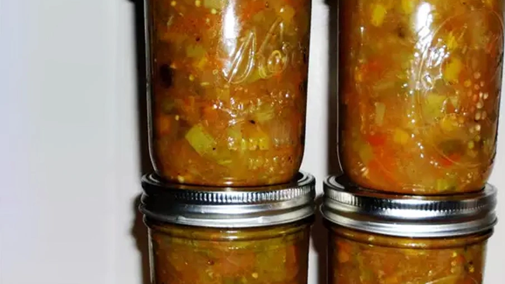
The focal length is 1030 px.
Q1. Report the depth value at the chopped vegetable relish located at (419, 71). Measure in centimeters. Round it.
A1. Its depth is about 50 centimeters.

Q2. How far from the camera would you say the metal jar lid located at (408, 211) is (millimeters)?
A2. About 507 millimeters.

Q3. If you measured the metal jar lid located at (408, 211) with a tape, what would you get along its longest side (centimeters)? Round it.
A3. Roughly 9 centimeters.

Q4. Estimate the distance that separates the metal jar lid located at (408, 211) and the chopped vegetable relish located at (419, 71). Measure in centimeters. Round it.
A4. It comes to 7 centimeters.

